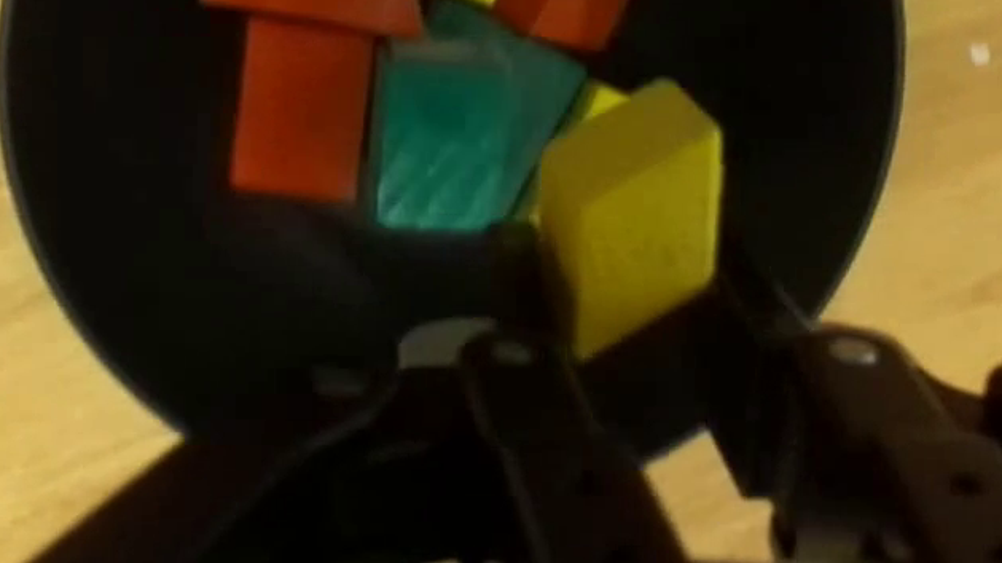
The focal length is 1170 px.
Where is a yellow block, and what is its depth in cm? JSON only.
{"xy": [637, 165], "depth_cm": 13.5}
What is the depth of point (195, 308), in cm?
25.4
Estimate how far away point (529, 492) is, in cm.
9.5
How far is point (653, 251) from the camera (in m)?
0.139
